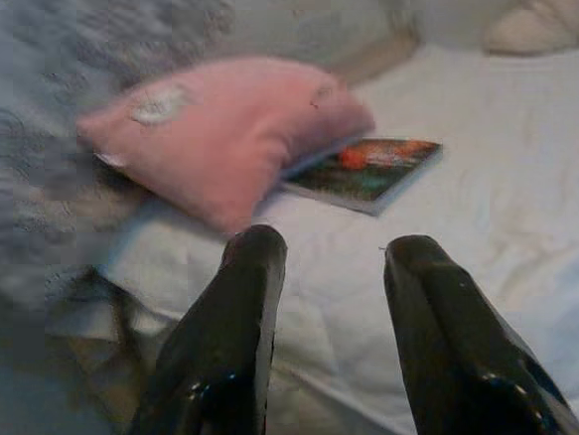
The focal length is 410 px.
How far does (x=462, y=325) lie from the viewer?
0.204ft

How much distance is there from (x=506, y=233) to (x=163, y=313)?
14.40 inches

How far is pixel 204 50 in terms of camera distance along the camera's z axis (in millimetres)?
680

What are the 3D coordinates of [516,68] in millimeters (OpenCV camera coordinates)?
(516, -339, 887)

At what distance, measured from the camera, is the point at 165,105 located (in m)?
0.500

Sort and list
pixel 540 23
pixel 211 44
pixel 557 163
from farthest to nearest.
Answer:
1. pixel 540 23
2. pixel 211 44
3. pixel 557 163

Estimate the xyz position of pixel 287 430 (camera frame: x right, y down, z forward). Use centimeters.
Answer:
(-0.1, 21.7, 40.9)

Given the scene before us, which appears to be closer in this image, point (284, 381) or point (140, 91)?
point (284, 381)

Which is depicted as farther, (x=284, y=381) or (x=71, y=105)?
(x=71, y=105)

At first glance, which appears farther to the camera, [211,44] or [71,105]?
[211,44]

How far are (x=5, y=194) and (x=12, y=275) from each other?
0.087m

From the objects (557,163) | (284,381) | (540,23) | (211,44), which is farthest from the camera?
(540,23)

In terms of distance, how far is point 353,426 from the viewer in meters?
0.350

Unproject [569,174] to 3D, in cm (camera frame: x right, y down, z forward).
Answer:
(33.4, -5.2, 46.5)

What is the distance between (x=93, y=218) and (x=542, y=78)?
863mm

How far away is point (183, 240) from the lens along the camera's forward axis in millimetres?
468

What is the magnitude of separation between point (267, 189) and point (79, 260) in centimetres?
23.5

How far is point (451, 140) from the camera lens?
23.22 inches

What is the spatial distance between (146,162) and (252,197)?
12.7cm

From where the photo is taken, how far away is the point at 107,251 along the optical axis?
1.648 ft

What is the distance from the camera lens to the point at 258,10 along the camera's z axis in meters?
0.779

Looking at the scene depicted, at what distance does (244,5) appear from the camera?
29.46 inches

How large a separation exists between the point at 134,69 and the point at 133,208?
0.687 feet
